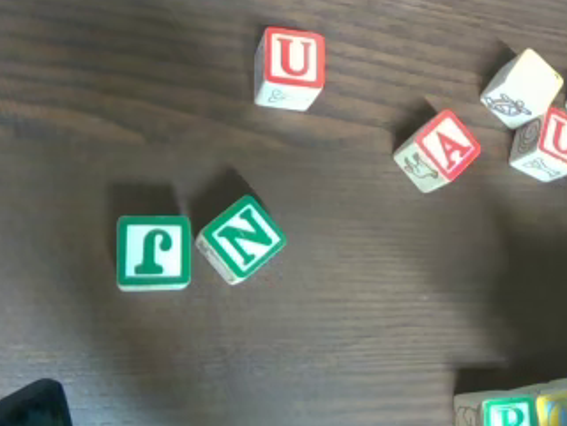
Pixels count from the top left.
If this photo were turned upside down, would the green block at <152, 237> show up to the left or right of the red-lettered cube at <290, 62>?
right

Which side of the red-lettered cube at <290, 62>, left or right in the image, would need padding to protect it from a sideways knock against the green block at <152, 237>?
left

